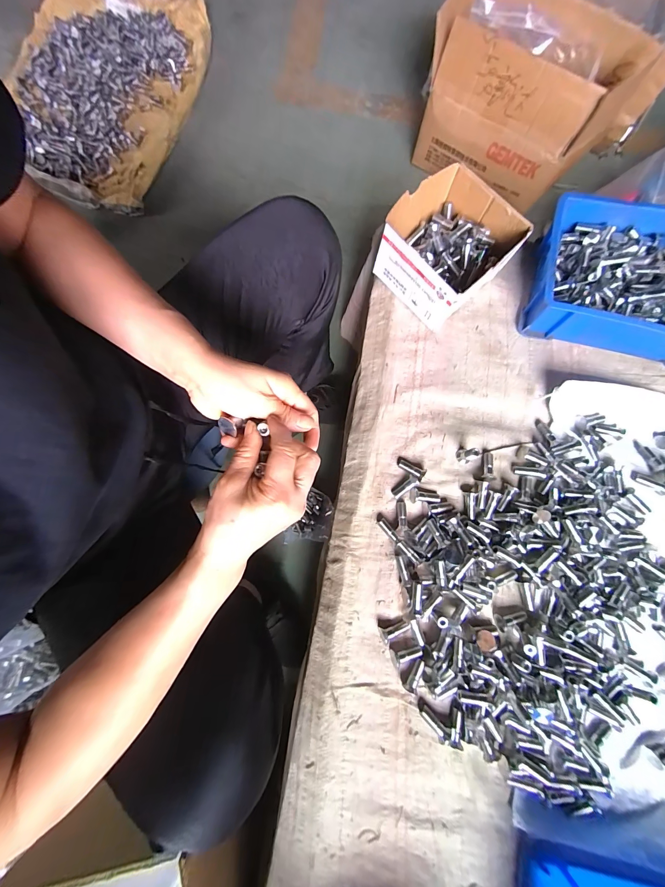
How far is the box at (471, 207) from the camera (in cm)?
43.6
